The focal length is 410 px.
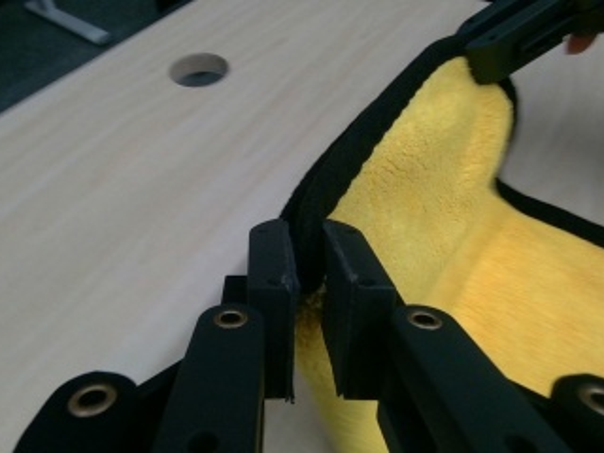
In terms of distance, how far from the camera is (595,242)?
245 millimetres

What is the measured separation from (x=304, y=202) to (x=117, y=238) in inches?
6.38

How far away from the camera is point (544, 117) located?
0.31m

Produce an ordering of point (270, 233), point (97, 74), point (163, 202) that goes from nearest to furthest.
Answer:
1. point (270, 233)
2. point (163, 202)
3. point (97, 74)

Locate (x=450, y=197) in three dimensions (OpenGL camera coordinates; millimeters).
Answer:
(69, 14, -198)

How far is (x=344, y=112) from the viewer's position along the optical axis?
30.7 centimetres

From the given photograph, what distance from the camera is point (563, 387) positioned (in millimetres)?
60

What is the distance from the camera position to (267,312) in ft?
0.25

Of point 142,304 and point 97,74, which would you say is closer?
point 142,304

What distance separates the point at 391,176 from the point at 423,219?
3.6cm

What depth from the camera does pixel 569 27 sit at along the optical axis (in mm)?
187

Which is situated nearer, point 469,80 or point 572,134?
point 469,80

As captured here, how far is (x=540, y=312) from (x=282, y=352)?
183 millimetres

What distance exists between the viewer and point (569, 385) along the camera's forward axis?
0.198 ft

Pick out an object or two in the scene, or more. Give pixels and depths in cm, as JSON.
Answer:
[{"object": "cloth", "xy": [472, 255], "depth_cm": 23.2}]

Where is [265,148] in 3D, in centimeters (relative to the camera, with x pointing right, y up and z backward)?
(-2.6, 5.4, -28.1)

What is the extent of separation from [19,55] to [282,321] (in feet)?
6.83

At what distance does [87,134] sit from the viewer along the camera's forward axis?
28.3cm
